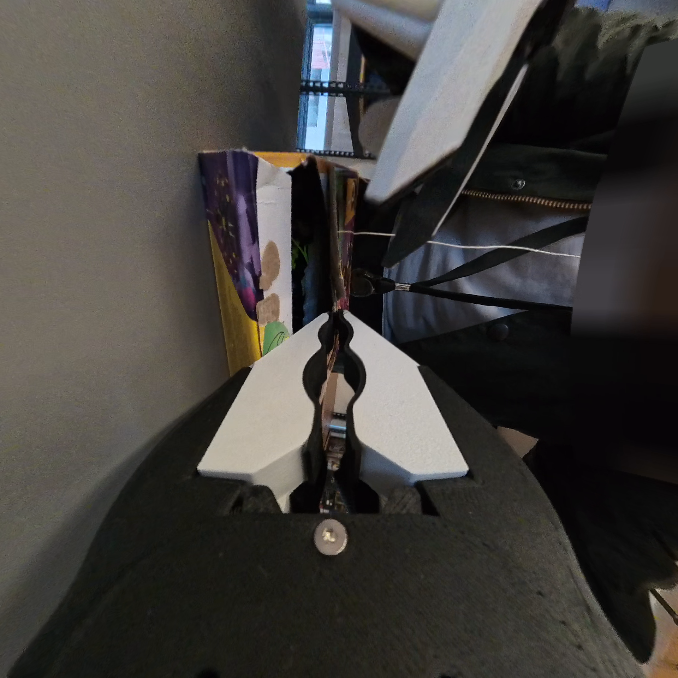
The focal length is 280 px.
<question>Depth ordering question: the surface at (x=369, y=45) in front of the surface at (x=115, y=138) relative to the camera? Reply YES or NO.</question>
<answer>NO</answer>
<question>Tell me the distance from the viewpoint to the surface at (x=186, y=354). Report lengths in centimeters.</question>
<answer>That's 11 centimeters.</answer>
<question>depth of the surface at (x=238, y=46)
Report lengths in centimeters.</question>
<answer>It's about 12 centimeters away.</answer>
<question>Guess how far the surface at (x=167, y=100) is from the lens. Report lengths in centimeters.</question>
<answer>I'd estimate 9 centimeters.</answer>
